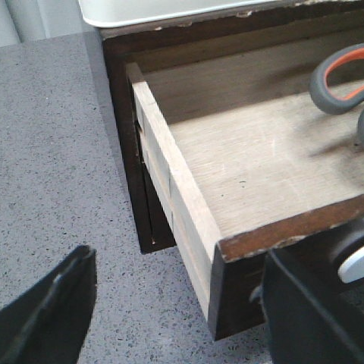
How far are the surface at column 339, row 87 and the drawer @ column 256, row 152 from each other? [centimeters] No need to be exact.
11 centimetres.
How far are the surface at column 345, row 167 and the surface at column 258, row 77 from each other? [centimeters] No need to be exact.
11 centimetres.
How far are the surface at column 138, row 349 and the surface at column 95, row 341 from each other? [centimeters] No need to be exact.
3 centimetres.
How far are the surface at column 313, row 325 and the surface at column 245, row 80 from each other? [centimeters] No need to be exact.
26 centimetres.
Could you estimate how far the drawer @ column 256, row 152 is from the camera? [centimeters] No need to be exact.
26 centimetres.
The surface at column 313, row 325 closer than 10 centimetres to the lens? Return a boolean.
True
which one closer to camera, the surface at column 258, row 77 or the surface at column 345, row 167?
The surface at column 345, row 167.
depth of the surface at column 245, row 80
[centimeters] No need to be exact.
32 centimetres.
